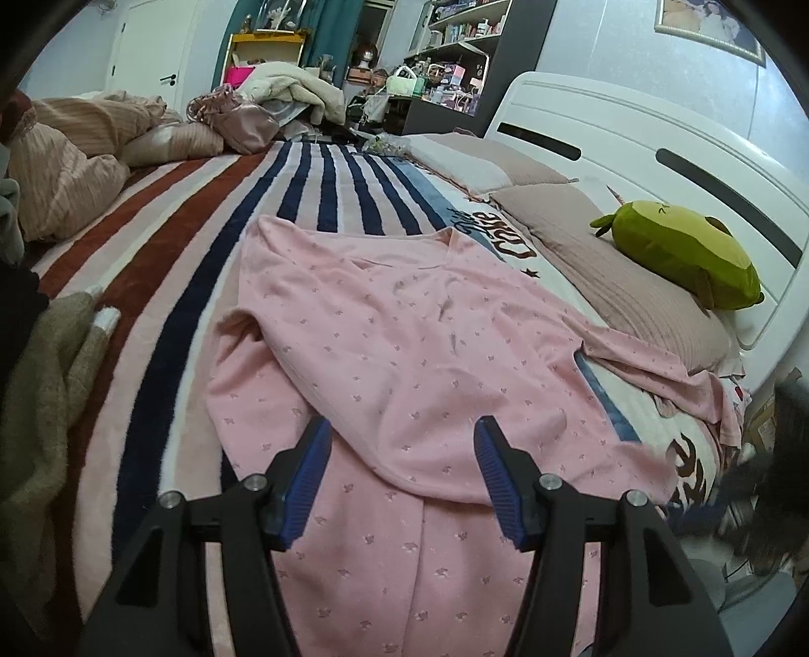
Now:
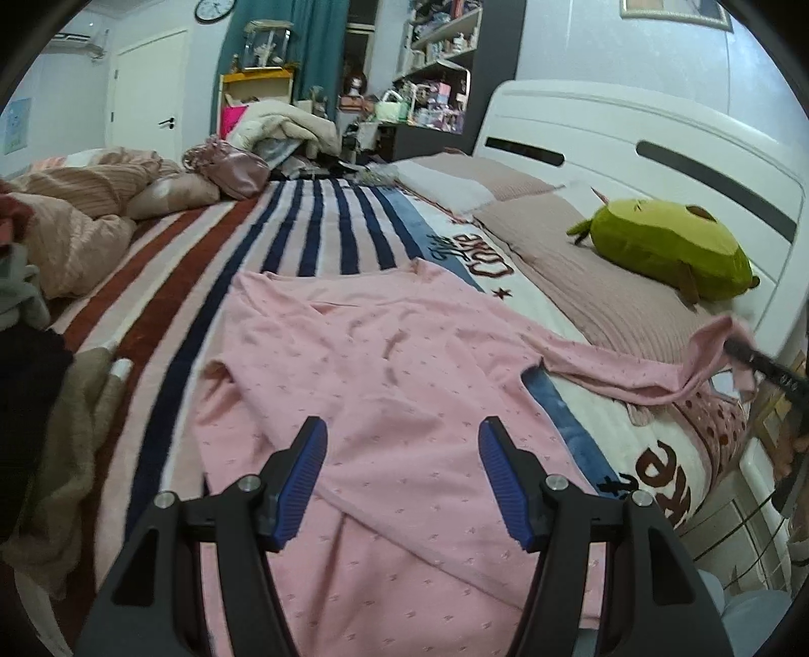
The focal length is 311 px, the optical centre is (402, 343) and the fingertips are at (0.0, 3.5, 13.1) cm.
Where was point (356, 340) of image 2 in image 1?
[404, 303]
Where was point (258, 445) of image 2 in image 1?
[302, 424]
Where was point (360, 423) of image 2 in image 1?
[429, 397]
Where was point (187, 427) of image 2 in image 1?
[194, 397]
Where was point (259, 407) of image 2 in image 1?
[302, 371]
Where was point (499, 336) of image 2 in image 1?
[543, 315]
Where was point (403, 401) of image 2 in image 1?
[469, 373]
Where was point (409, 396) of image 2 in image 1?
[471, 368]
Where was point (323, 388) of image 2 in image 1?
[377, 354]
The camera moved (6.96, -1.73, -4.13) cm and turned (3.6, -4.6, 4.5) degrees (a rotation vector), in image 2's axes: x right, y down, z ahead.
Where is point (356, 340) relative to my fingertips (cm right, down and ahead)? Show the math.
In image 1: (404, 303)
Lens distortion: small
Without the rotation = (404, 303) rotated by (-3.6, 4.6, -4.5) degrees = (427, 322)
Disparity in x = 427 - 356 = 71 px
Pixels from centre = 427 - 402 = 25 px
Depth = (focal length * move right - pixels from centre * move ahead) / disparity = (311 * 6.96 - 25 * (-4.13)) / 71 = (2164.56 - (-103.25)) / 71 = 2267.81 / 71 = 31.9 cm
Right of the camera = (x - centre x) * depth / focal length = (356 - 402) * 31.9 / 311 = -4.7 cm
Down from the camera = (y - centre y) * depth / focal length = (340 - 343) * 31.9 / 311 = -0.3 cm
Offset = (right, down, depth) - fingertips = (-4.7, -0.3, 31.9) - (0.0, 3.5, 13.1) = (-4.7, -3.8, 18.8) cm
If I closed now, would that point be between the fingertips? no
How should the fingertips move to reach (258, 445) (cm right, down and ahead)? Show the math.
In image 1: (302, 424)
Lens distortion: too large to triangulate
Depth by eye: about 21.0 cm
Right of the camera: about -10.9 cm
Down from the camera: about 7.8 cm
Offset = (right, down, depth) - fingertips = (-10.9, 7.8, 21.0) - (0.0, 3.5, 13.1) = (-10.9, 4.3, 7.9) cm
If I closed now, would that point be between the fingertips? no
